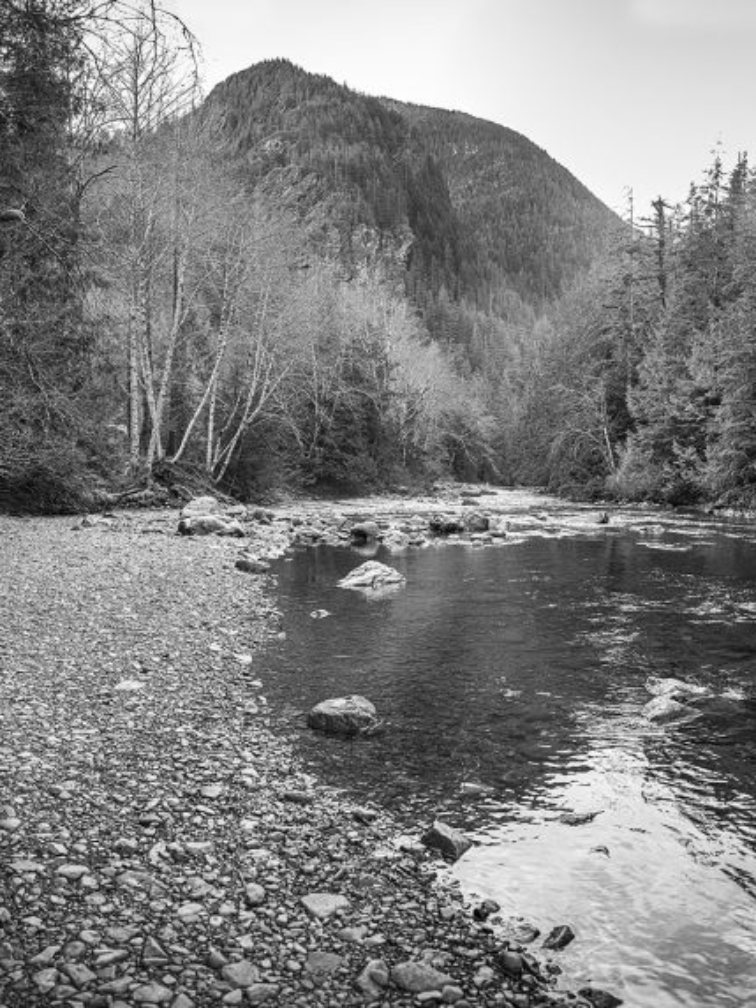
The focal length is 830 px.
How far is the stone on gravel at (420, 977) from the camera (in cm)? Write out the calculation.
Opposite edges: (389, 978), (450, 978)
Physical span ≈ 23.4 cm
Span in the image = 450 − 389 = 61 px
Depth = focal length × physical span ÷ span in the image = 830 × 23.4 ÷ 61 = 318.4 cm
